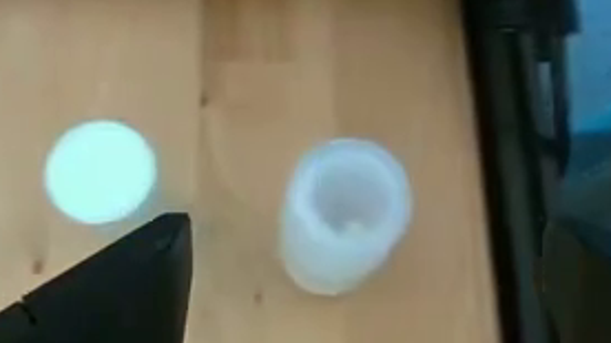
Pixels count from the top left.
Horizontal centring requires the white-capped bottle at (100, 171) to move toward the right.
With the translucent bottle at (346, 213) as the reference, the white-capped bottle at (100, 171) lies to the left in the picture.
